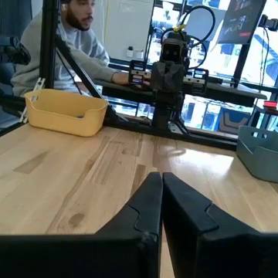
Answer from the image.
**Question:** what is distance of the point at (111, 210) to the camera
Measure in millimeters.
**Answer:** 386 mm

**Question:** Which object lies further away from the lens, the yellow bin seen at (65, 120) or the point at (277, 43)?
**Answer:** the point at (277, 43)

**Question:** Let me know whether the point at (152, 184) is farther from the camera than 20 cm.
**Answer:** no

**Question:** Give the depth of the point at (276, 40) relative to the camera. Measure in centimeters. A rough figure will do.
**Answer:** 336 cm

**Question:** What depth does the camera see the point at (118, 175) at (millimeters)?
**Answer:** 492 mm

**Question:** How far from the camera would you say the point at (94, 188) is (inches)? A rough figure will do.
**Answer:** 17 in

